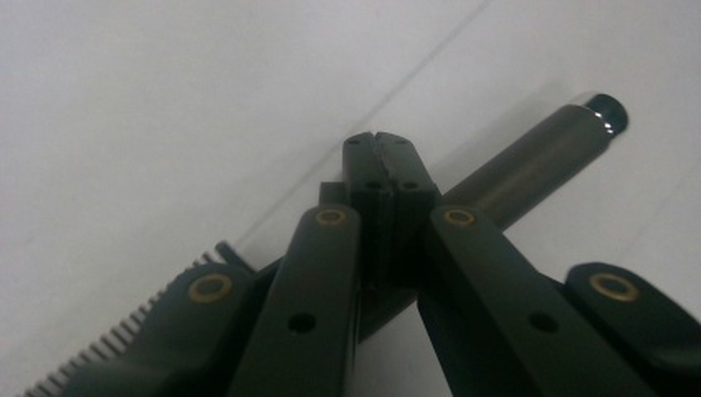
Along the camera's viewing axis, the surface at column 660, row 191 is 12.3 cm out.
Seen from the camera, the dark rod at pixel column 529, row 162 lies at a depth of 10.0 cm.
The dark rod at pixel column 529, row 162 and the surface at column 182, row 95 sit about 10.1 cm from each other.
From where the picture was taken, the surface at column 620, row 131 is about 10.7 cm away.
